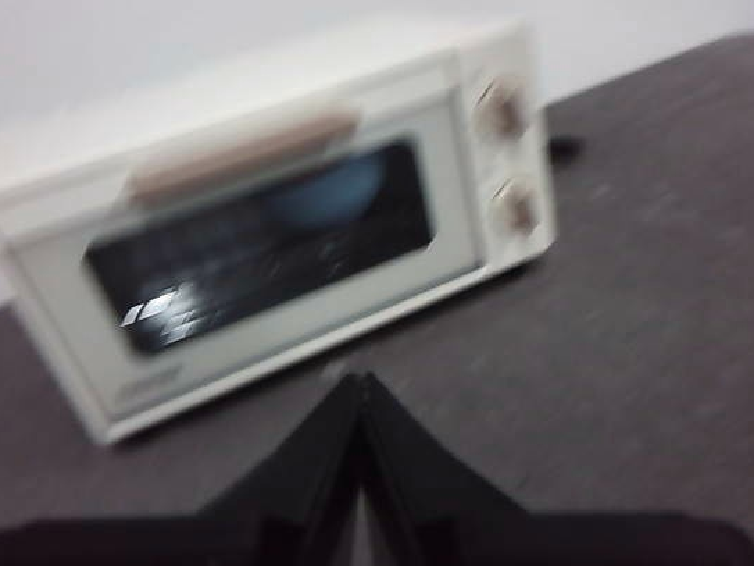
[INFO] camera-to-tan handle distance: 0.357 m
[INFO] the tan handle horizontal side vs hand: left
